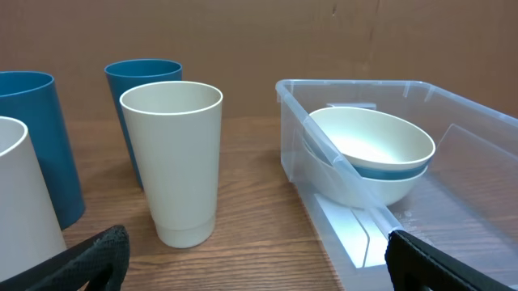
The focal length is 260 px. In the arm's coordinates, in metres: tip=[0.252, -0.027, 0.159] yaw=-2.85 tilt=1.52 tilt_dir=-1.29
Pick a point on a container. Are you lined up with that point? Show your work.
Container: pixel (456, 211)
Going straight down, the gripper lands: below the picture
Offset right in the picture ≈ 0.288 m
Offset up in the picture ≈ 0.209 m
Picture right, in the arm's axes = (cos(yaw), sin(yaw)) = (cos(-2.85), sin(-2.85)) = (-0.958, -0.287)
Picture up, in the arm's axes = (-sin(yaw), cos(yaw)) = (0.287, -0.958)
Move = offset right × picture right + offset up × picture up = 0.288 × (-0.958, -0.287) + 0.209 × (0.287, -0.958) = (-0.216, -0.283) m
Goal = tip + move = (0.252, -0.027) + (-0.216, -0.283) = (0.036, -0.310) m
Distance to move = √((-0.216)² + (-0.283)²) = 0.356 m
Lined up (within 0.02 m)? 0.356 ≥ 0.02, so no
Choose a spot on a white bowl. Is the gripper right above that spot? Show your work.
White bowl: pixel (384, 145)
Going straight down, the gripper lands: below the picture
Offset right in the picture ≈ 0.203 m
Offset up in the picture ≈ 0.293 m
Picture right, in the arm's axes = (cos(yaw), sin(yaw)) = (cos(-2.85), sin(-2.85)) = (-0.958, -0.287)
Picture up, in the arm's axes = (-sin(yaw), cos(yaw)) = (0.287, -0.958)
Move = offset right × picture right + offset up × picture up = 0.203 × (-0.958, -0.287) + 0.293 × (0.287, -0.958) = (-0.110, -0.339) m
Goal = tip + move = (0.252, -0.027) + (-0.110, -0.339) = (0.142, -0.366) m
Distance to move = √((-0.110)² + (-0.339)²) = 0.356 m
Lined up (within 0.02 m)? 0.356 ≥ 0.02, so no
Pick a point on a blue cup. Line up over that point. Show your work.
Blue cup: pixel (123, 78)
Going straight down, the gripper lands: below the picture
Offset right in the picture ≈ -0.149 m
Offset up in the picture ≈ 0.221 m
Picture right, in the arm's axes = (cos(yaw), sin(yaw)) = (cos(-2.85), sin(-2.85)) = (-0.958, -0.287)
Picture up, in the arm's axes = (-sin(yaw), cos(yaw)) = (0.287, -0.958)
Move = offset right × picture right + offset up × picture up = -0.149 × (-0.958, -0.287) + 0.221 × (0.287, -0.958) = (0.206, -0.169) m
Goal = tip + move = (0.252, -0.027) + (0.206, -0.169) = (0.458, -0.196) m
Distance to move = √(0.206² + (-0.169)²) = 0.266 m
Lined up to begin with (within 0.02 m)? 0.266 ≥ 0.02, so no
